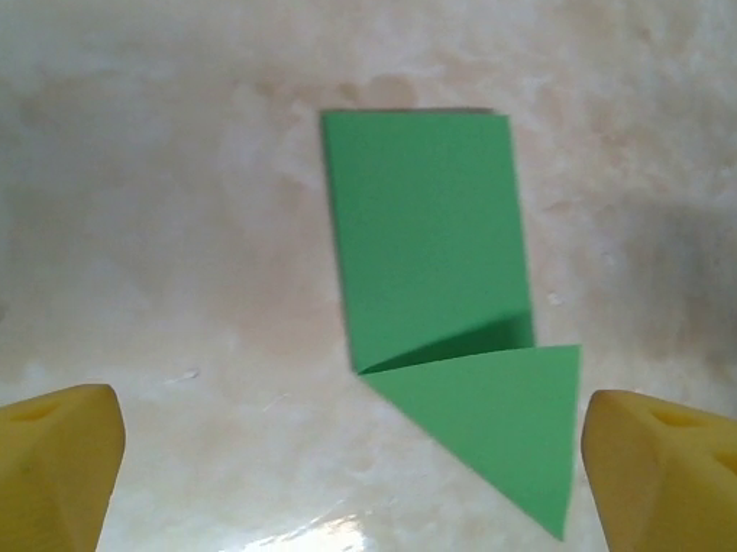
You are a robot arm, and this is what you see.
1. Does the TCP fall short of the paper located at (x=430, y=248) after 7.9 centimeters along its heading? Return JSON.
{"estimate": true}
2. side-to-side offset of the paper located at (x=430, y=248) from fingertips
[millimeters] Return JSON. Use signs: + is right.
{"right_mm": 33}
